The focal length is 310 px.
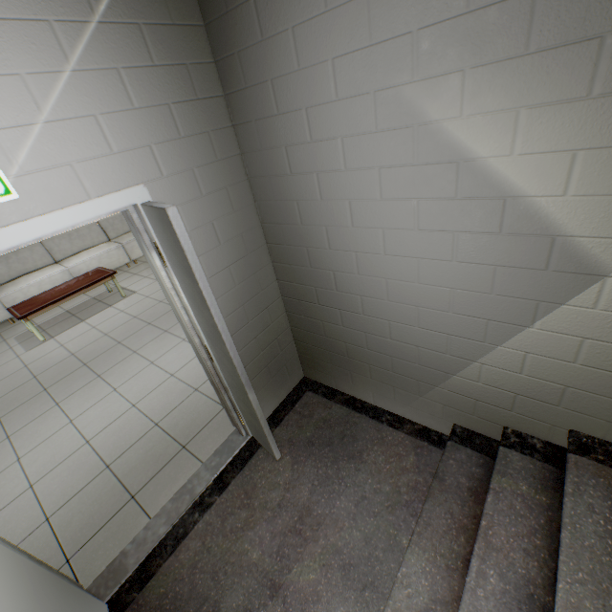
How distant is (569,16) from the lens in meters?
0.98

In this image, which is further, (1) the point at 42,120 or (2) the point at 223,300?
(2) the point at 223,300

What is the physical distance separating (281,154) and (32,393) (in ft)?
14.6

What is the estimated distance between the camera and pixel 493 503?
5.49 feet

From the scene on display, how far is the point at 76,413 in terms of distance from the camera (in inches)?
137

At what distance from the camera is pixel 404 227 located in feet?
5.54

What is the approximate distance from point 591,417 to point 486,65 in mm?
1794

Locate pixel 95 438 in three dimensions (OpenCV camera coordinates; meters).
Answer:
(-2.14, 1.34, 3.10)

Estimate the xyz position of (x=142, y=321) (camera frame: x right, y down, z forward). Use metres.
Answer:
(-2.66, 0.26, 4.98)

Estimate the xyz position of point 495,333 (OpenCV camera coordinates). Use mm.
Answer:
(1057, 152, 1704)

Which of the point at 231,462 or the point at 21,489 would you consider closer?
the point at 231,462

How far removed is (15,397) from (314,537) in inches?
169

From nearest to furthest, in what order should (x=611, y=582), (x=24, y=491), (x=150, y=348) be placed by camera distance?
(x=611, y=582) < (x=24, y=491) < (x=150, y=348)

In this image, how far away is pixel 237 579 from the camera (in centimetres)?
191

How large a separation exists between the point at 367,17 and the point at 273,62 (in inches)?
22.0

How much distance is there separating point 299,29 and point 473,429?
2.64 meters

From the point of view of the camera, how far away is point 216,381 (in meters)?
2.39

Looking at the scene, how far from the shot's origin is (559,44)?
1.02 metres

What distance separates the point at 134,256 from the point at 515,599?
8317 millimetres

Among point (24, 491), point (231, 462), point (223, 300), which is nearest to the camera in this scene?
point (223, 300)

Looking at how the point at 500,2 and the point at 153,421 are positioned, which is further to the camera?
the point at 153,421

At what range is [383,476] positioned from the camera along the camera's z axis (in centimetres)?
224

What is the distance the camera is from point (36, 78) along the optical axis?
49.4 inches
